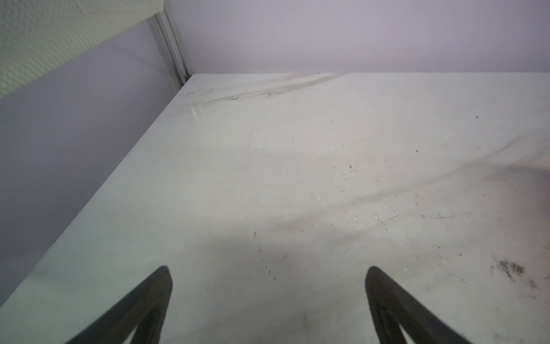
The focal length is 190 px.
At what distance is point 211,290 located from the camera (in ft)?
0.512

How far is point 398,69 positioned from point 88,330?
46.6cm

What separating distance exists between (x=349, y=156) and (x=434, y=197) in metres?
0.089

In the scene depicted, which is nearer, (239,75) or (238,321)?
(238,321)

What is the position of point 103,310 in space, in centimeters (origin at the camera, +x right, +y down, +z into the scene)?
(-13.3, 10.4, 15.4)

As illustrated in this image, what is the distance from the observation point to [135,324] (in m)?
0.069

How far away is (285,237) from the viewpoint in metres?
0.178

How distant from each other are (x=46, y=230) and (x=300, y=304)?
0.895ft

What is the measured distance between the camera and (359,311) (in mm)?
139

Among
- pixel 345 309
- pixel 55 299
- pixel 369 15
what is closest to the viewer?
pixel 345 309

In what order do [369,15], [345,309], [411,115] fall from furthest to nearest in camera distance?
[369,15], [411,115], [345,309]

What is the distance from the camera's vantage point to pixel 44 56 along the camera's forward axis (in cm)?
12.2

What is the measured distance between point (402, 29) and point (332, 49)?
0.110 m

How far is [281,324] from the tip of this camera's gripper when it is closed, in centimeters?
7.0

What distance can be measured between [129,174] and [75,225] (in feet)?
0.228

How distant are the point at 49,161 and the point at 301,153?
28.8 cm

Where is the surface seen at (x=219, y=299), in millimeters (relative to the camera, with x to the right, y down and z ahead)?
(-40, 95, 152)

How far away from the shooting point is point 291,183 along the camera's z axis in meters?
0.214

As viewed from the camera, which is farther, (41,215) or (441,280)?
(41,215)

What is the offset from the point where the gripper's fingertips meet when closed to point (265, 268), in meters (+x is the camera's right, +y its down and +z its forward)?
(-0.003, 0.027, 0.068)

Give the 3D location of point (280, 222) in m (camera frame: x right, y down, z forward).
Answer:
(0.009, 0.048, 0.187)

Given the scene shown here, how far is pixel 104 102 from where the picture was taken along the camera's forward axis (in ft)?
0.893

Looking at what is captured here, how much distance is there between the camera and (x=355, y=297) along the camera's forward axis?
0.145 meters

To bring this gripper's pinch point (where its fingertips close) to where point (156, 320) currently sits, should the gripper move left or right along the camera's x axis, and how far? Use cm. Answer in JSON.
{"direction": "left", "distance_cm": 4.8}

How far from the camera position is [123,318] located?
6.6 cm

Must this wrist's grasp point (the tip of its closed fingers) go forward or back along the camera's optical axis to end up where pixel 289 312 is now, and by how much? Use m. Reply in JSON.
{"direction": "forward", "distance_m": 0.049}
